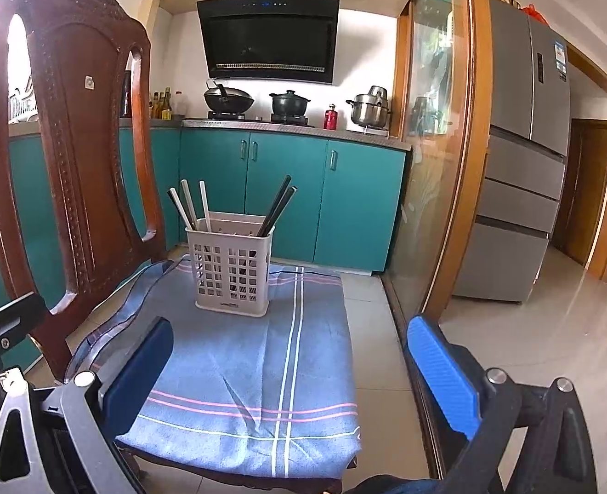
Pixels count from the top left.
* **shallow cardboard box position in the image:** No shallow cardboard box in this image.
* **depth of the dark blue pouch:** No dark blue pouch visible.
* **the spot at <229, 198> depth:** 156.6cm.
* **sensor-to-blue striped cloth seen at <246, 371> distance:** 36.9cm.
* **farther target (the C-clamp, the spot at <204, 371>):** No C-clamp visible.
* **viewer distance to the spot at <279, 42>:** 147.8cm.
* **depth at the white slotted utensil basket:** 46.9cm.
